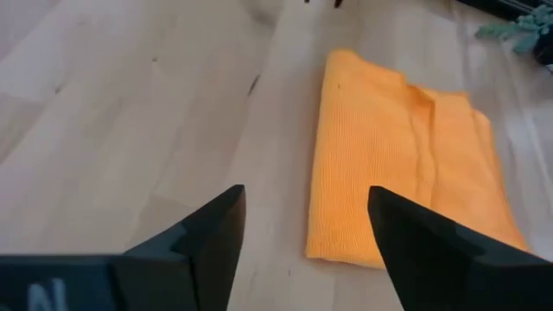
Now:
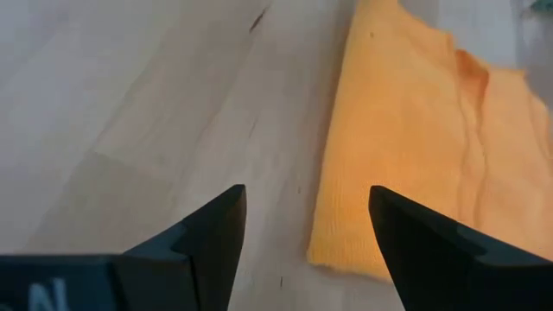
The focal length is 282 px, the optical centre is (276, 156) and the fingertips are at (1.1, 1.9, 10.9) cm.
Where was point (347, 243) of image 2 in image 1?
[337, 239]
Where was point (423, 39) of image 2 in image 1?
[381, 81]
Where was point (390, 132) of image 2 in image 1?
[359, 157]
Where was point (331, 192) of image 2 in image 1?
[319, 203]
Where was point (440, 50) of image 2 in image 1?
[395, 88]
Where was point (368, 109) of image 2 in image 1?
[341, 142]
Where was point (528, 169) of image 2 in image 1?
[473, 171]
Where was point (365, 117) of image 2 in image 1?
[339, 149]
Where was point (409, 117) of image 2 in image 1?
[372, 144]
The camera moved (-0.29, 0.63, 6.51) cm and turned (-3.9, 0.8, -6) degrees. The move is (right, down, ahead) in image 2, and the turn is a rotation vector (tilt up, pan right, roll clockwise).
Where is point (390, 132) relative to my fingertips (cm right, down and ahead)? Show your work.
Same point in image 1: (359, 157)
Lens distortion: small
Corrected for the turn = (359, 157) rotated by (3.9, -0.8, 6) degrees = (355, 146)
Parallax in x = 355 - 390 = -35 px
Pixels from centre = 355 - 276 = 79 px
Depth = (focal length · move right - pixels from centre · move ahead) / parallax = (282 · (-0.29) - 79 · 6.51) / (-35) = (-81.78 - 514.29) / (-35) = -596.07 / (-35) = 17.0 cm
Right of the camera = (x - centre x) · depth / focal length = (390 - 276) · 17.0 / 282 = 6.9 cm
Down from the camera = (y - centre y) · depth / focal length = (132 - 156) · 17.0 / 282 = -1.4 cm
From the fingertips = (right, down, depth) - fingertips = (6.9, -1.4, 17.0) - (1.1, 1.9, 10.9) = (5.8, -3.3, 6.1) cm
Between the fingers? no
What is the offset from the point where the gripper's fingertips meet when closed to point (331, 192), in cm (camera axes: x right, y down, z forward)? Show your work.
Same point in image 1: (319, 203)
Lens distortion: small
Corrected for the turn = (319, 203) rotated by (3.9, -0.8, 6) degrees = (311, 187)
Parallax in x = 311 - 331 = -20 px
Pixels from centre = 311 - 276 = 35 px
Depth = (focal length · move right - pixels from centre · move ahead) / parallax = (282 · (-0.29) - 35 · 6.51) / (-20) = (-81.78 - 227.85) / (-20) = -309.63 / (-20) = 15.5 cm
Right of the camera = (x - centre x) · depth / focal length = (331 - 276) · 15.5 / 282 = 3.0 cm
Down from the camera = (y - centre y) · depth / focal length = (192 - 156) · 15.5 / 282 = 2.0 cm
From the fingertips = (right, down, depth) - fingertips = (3.0, 2.0, 15.5) - (1.1, 1.9, 10.9) = (1.9, 0.1, 4.6) cm
Between the fingers? no
